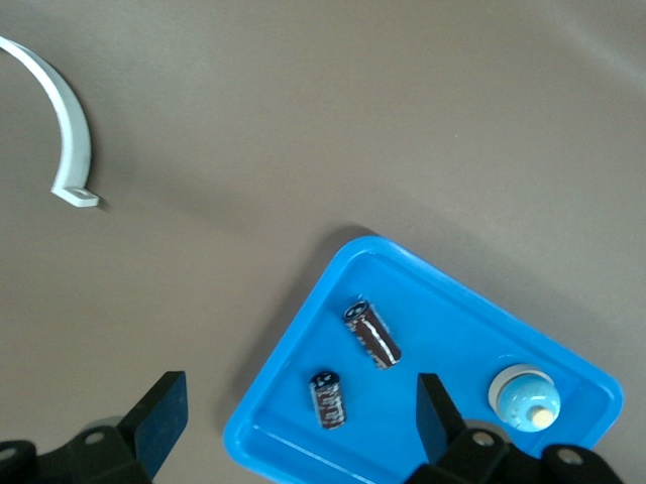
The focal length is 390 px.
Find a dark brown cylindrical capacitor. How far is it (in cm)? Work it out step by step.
Location: (361, 320)
Edge pixels: (352, 307), (395, 363)
Size in pixels = √((395 - 352)² + (363 - 307)²) = 71 px
True size ≈ 6.5 cm
Depth = focal length × true size / size in pixels = 390 × 6.5 / 71 = 35.7 cm
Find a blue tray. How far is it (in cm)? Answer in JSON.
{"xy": [451, 335], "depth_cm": 38.9}
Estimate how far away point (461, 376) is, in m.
0.40
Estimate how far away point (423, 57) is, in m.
0.33
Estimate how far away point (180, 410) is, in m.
0.14
